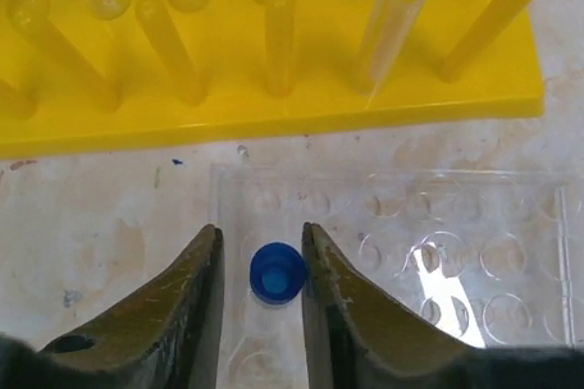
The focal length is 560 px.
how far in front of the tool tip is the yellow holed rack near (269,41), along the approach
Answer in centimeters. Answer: 5.6 centimeters
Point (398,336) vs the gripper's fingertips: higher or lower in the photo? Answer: lower
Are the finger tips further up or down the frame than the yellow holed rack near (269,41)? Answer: down
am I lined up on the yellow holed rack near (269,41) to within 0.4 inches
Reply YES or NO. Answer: NO
